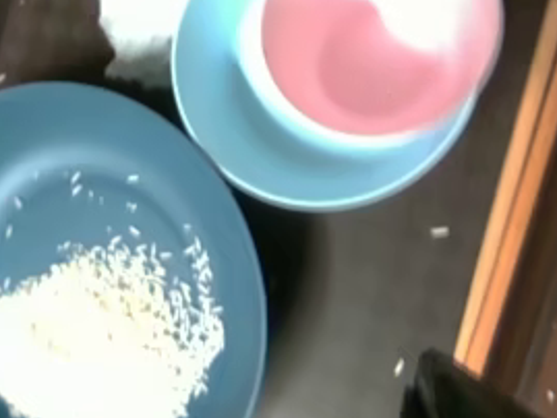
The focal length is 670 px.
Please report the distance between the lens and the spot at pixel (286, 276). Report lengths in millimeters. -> Looks like 317 mm.
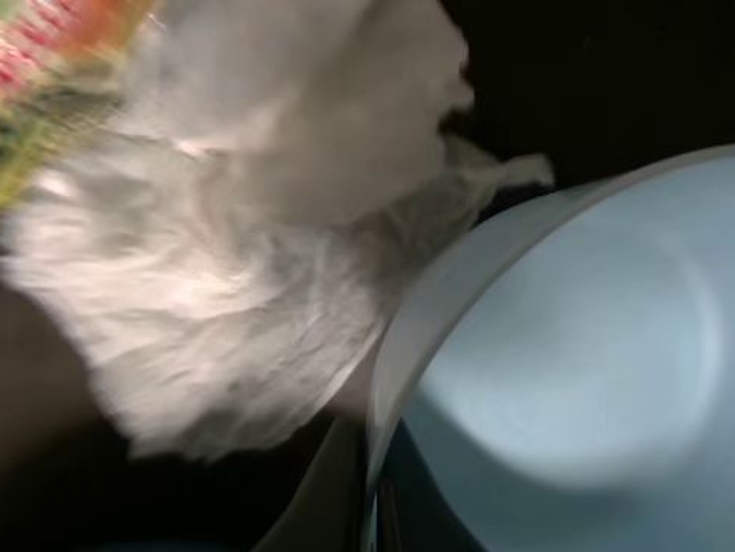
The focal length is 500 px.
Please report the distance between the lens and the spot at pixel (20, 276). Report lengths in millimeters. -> Looks like 115 mm.
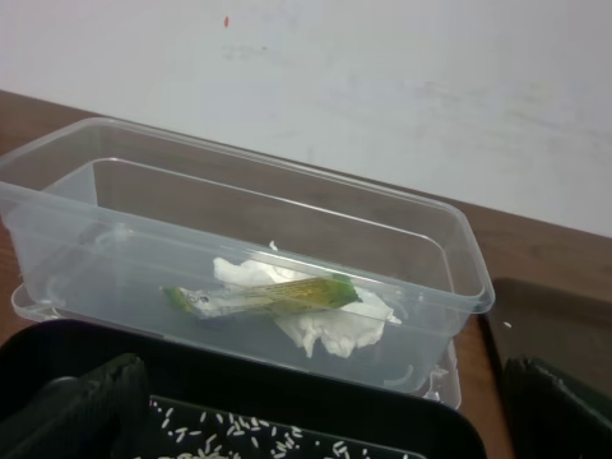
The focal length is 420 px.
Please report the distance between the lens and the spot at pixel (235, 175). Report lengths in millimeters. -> Looks like 355 mm.
